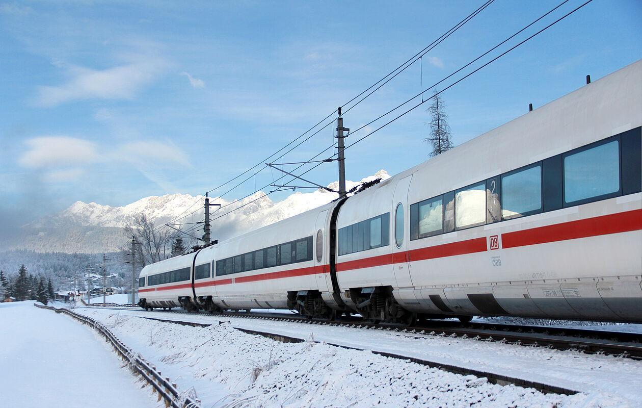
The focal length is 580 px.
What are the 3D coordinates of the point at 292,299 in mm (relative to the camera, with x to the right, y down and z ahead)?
(-898, 3032, 18359)

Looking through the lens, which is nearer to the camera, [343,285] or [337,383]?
[337,383]

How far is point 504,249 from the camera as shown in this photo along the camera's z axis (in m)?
8.97

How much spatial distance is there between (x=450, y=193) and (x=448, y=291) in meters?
1.80

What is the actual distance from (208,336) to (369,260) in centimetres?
511

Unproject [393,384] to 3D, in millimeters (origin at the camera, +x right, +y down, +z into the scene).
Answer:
(860, 2135, 6855)

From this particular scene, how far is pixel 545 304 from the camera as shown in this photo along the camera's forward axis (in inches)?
329

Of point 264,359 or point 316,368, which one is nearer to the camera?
point 316,368

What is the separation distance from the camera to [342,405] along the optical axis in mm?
6887

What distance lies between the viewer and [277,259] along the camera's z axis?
1920 cm

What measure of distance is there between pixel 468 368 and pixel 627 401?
1.80 m

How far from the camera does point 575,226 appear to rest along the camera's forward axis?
24.9ft

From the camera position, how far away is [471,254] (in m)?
9.77

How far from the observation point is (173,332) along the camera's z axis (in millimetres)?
19078

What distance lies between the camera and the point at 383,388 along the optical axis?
270 inches

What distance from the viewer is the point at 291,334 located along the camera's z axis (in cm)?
1231

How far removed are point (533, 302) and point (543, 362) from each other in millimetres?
1684

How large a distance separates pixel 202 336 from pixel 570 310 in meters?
10.6

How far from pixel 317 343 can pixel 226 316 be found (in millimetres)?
15505

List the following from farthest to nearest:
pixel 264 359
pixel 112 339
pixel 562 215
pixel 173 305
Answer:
pixel 173 305
pixel 112 339
pixel 264 359
pixel 562 215

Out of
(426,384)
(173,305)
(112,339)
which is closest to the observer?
(426,384)

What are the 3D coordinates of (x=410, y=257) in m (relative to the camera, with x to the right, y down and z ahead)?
(1.80, 1.08, 11.66)

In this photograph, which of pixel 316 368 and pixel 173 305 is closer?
pixel 316 368
